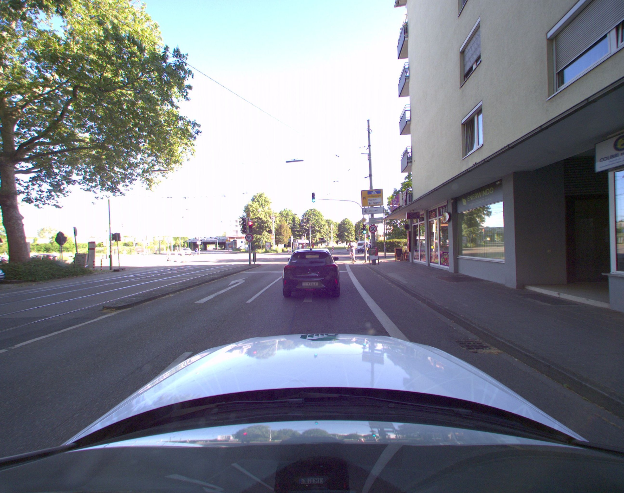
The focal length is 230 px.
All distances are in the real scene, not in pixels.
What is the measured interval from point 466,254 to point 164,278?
1427 centimetres

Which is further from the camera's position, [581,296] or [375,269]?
[375,269]

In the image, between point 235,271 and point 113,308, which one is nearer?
point 113,308

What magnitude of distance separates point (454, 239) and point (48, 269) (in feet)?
71.1

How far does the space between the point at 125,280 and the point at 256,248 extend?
49353 mm

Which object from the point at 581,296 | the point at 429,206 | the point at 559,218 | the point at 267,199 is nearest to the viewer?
the point at 581,296

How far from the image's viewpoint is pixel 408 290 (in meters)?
7.29

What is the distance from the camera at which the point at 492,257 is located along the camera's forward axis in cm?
765

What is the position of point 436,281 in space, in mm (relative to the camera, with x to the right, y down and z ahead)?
(4196, 1237, 8153)

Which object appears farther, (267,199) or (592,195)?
(267,199)

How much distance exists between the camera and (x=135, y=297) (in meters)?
6.56

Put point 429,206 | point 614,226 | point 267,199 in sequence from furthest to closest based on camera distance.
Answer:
1. point 267,199
2. point 429,206
3. point 614,226

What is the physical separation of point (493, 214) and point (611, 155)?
14.8 feet

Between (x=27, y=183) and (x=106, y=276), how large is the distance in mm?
10553

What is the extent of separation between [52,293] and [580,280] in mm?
16820

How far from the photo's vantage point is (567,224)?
648cm

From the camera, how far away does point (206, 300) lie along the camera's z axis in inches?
259

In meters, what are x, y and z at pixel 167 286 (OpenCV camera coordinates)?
(-5.36, 1.47, 8.42)

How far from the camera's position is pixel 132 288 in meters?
8.87

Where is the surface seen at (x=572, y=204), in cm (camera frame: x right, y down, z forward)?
(711, -111, 647)

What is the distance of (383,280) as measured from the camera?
968 cm

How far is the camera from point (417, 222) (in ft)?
48.8

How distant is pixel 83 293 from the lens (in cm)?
811
